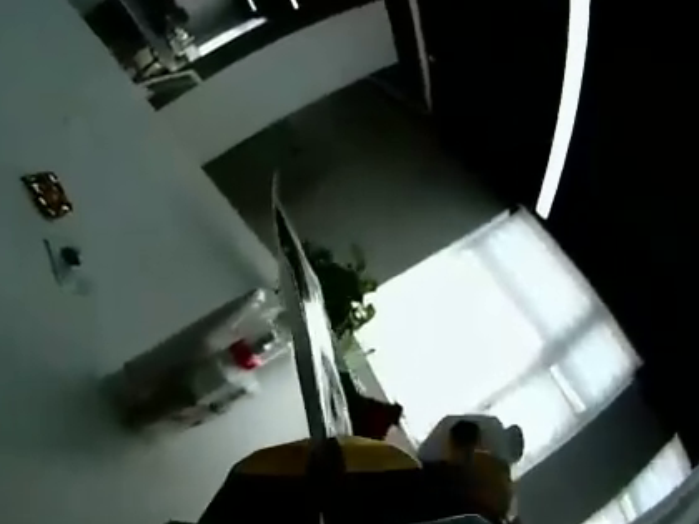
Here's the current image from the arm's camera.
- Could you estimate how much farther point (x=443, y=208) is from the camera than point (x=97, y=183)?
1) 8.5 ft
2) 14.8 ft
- 1
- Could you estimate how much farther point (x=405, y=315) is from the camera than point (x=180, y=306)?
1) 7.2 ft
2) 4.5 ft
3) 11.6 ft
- 1
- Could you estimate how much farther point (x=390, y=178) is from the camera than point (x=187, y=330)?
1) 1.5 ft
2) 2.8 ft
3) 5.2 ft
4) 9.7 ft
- 4
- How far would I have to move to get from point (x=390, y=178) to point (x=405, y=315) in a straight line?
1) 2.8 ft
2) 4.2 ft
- 2
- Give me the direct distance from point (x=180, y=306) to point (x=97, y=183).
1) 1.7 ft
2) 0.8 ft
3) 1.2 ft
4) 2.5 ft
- 2
